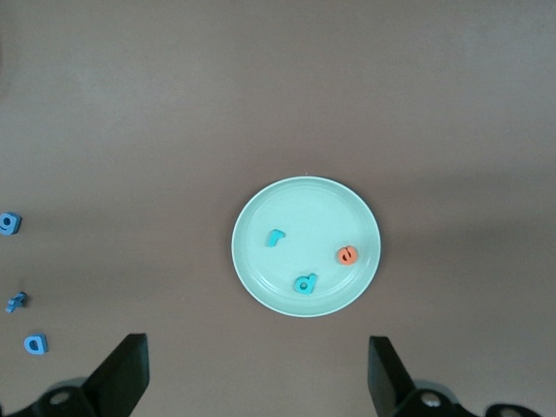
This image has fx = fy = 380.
Prompt: what depth is pixel [42, 108] at
Answer in centimeters.
Response: Roughly 50.0 centimeters.

Prompt: Pixel [100, 180] closer than 70 centimeters to the lens? Return a boolean.
Response: True

Prompt: What is the Euclidean distance between pixel [42, 108] and pixel [100, 180]? Answer in centimeters.
Response: Roughly 11.9 centimeters.

Prompt: Please compute the straight-line distance between pixel [84, 102] and pixel [334, 35]. Answer in centimeters.
Response: Roughly 33.3 centimeters.

Prompt: What's the straight distance from pixel [26, 261] over to pixel [363, 311]? Answer in centimeters.
Response: Roughly 49.8 centimeters.

Prompt: Where along the depth axis is pixel [84, 102], counting from the camera? Answer in centimeters.
Response: Roughly 49.5 centimeters.

Prompt: Estimate the distance from the camera to pixel [334, 35]. Answer in centimeters.
Response: Roughly 45.8 centimeters.

